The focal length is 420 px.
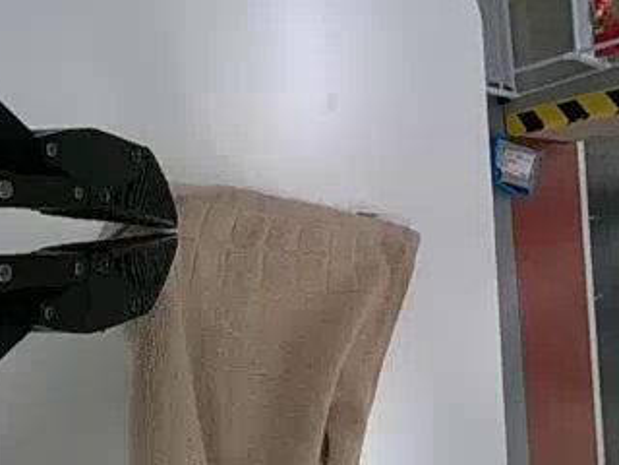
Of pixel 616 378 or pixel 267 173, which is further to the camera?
pixel 616 378

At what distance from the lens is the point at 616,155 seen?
2959mm

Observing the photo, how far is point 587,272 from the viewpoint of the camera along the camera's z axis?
2.585 m

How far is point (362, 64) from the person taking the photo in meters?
0.388

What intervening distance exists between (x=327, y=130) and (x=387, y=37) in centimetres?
12.7

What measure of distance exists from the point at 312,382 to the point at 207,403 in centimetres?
7.9

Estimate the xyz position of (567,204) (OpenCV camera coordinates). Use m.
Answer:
(1.533, -0.167, 2.439)

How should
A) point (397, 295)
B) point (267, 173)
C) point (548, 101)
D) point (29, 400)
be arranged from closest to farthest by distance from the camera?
1. point (29, 400)
2. point (267, 173)
3. point (397, 295)
4. point (548, 101)

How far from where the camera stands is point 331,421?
0.341 m

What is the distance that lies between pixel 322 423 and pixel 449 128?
0.326 meters

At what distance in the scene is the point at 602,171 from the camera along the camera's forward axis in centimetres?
279.9

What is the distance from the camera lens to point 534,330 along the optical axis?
7.088ft

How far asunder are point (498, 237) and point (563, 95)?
2.225 ft

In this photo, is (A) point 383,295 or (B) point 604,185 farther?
(B) point 604,185

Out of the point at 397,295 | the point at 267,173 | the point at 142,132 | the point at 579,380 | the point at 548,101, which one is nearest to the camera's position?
the point at 142,132

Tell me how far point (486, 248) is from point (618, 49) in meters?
1.529

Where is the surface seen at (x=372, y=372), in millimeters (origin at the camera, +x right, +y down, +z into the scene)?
(55, 122, 364)

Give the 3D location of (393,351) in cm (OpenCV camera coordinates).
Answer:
(8.0, 11.3, 39.7)

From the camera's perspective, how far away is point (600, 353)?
267.1 cm

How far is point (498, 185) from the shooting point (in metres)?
1.903

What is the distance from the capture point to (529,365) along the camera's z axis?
2.113 m

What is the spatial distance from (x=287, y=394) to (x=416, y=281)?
0.582ft

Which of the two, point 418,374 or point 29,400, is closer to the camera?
point 29,400
